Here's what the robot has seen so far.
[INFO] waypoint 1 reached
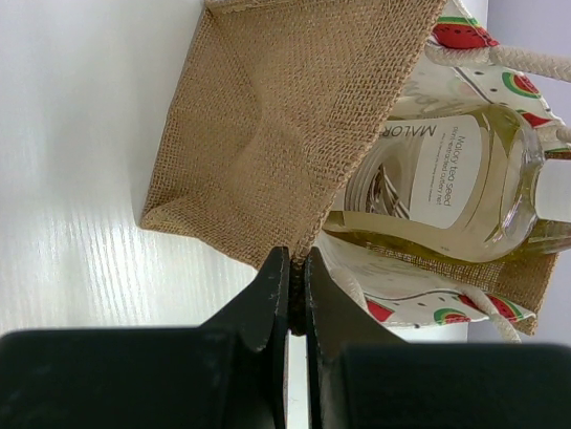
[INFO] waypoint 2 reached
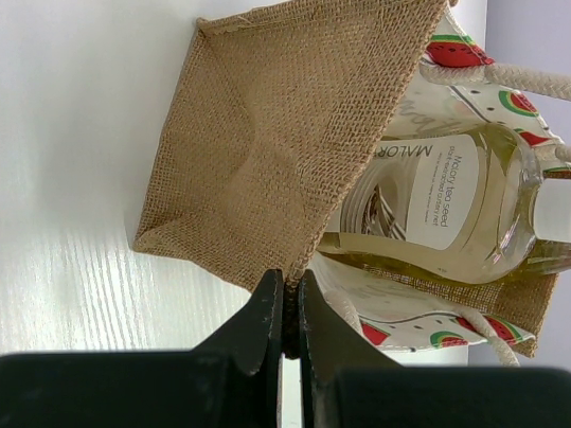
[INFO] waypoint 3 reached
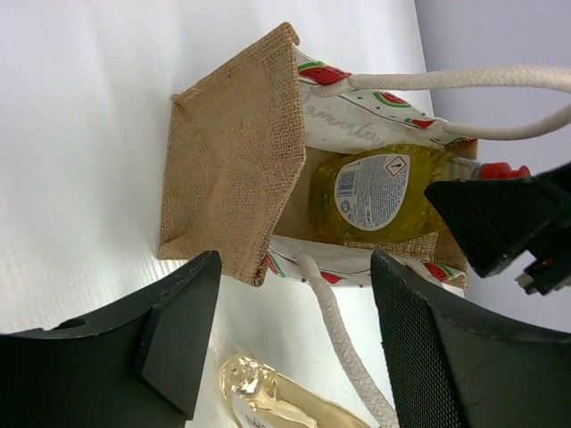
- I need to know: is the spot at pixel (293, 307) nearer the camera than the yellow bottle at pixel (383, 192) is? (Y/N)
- N.
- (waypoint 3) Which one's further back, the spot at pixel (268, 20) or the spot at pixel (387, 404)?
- The spot at pixel (268, 20) is the farther one.
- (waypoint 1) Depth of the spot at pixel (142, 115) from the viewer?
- 22.1 cm from the camera.
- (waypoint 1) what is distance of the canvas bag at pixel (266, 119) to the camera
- That's 18.1 cm.
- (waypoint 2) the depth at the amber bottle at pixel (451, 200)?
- Around 22.8 cm.
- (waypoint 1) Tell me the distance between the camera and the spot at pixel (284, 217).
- It's 15.2 cm away.
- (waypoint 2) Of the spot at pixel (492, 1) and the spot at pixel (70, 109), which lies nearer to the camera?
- The spot at pixel (70, 109).
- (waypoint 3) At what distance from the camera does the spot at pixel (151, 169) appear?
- I'd say 28.0 cm.
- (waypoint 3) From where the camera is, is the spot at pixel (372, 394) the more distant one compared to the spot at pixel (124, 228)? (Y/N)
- N.
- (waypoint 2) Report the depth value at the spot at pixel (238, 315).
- 9.9 cm or so.
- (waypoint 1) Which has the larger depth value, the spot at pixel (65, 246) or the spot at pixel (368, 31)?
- My answer is the spot at pixel (65, 246).
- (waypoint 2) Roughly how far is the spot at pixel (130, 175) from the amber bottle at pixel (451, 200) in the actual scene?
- About 17.5 cm apart.
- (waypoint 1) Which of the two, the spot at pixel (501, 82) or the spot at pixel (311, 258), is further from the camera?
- The spot at pixel (501, 82) is the farther one.
